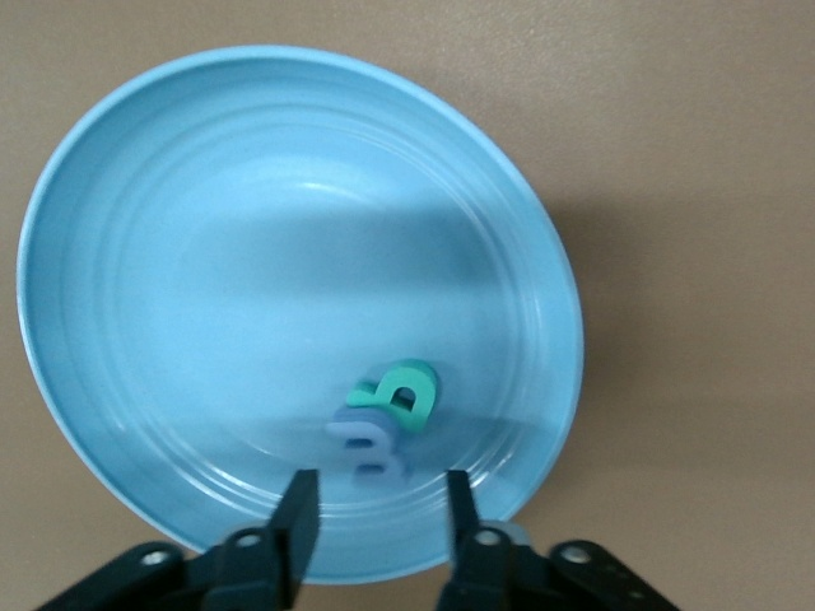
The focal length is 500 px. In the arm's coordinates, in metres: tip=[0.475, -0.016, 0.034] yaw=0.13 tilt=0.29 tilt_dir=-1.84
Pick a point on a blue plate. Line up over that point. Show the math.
Blue plate: at (264, 225)
Going straight down, the gripper lands at: (392, 450)
Gap right in the image ~ -0.045 m
Gap up in the image ~ 0.083 m
Image right, in the arm's axes = (cos(yaw), sin(yaw)) = (cos(0.13), sin(0.13)) = (0.992, 0.130)
Image up, in the arm's axes = (-sin(yaw), cos(yaw)) = (-0.130, 0.992)
Move = gap right * image right + gap up * image up = -0.045 * (0.992, 0.130) + 0.083 * (-0.130, 0.992) = (-0.055, 0.076) m
Goal = tip + move = (0.475, -0.016) + (-0.055, 0.076) = (0.420, 0.060) m
Length of the move = sqrt((-0.055)**2 + 0.076**2) = 0.094 m
Lined up already (within 0.02 m)? 0.094 >= 0.02, so no
